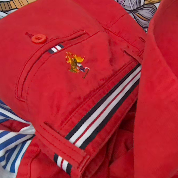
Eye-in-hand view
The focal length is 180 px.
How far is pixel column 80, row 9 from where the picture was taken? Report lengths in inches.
~10.9 inches.
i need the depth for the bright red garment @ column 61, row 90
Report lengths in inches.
~6.6 inches.
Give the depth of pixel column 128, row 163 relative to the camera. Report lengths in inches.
~5.6 inches.
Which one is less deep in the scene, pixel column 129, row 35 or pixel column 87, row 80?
Pixel column 87, row 80.
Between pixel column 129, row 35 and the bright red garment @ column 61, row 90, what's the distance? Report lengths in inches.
~6.5 inches.
